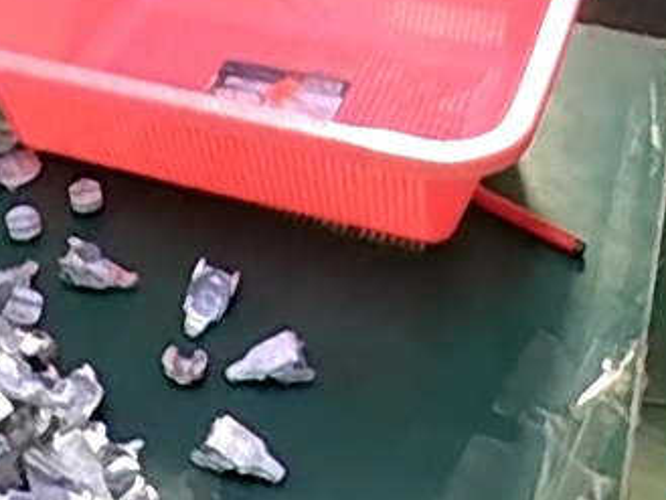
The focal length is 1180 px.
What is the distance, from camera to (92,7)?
1.873 feet

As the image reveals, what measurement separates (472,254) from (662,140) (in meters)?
0.126

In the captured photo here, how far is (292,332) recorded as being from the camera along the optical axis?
1.492ft

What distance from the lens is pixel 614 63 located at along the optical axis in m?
0.630

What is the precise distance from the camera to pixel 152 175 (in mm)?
521

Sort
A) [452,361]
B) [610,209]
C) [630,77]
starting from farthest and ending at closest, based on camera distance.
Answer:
[630,77]
[610,209]
[452,361]

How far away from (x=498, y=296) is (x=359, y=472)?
0.113 metres

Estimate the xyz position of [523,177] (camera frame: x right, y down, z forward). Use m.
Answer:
(0.087, -0.033, 0.544)

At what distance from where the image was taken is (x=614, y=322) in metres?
0.494

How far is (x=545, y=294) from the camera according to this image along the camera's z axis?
0.504 metres

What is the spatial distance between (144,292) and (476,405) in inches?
5.69

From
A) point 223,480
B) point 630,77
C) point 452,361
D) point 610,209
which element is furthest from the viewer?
point 630,77

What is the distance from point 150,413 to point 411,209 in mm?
133

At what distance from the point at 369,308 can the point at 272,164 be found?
0.073 m

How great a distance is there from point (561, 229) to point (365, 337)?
108mm

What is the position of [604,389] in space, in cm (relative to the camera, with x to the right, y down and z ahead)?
(10.4, 5.4, 46.4)

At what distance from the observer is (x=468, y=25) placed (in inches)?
23.69

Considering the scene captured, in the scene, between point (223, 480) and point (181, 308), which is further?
point (181, 308)

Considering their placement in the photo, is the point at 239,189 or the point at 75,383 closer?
the point at 75,383

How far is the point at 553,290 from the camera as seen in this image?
0.506 meters

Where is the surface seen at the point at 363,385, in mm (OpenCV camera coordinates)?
(12, 52, 457)

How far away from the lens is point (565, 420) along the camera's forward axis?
44.9 cm

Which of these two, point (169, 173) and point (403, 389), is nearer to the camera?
point (403, 389)
